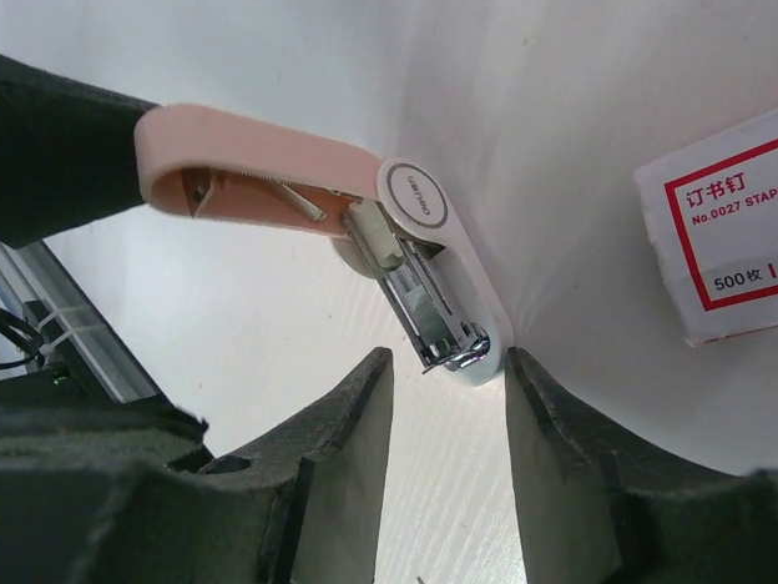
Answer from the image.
Input: the stapler @ x=439, y=265 less than 0.5 inches from the end effector fingertips
True or false?
Output: False
Input: the metal magazine @ x=428, y=315 less than 1.6 inches from the end effector fingertips
True or false?
Output: True
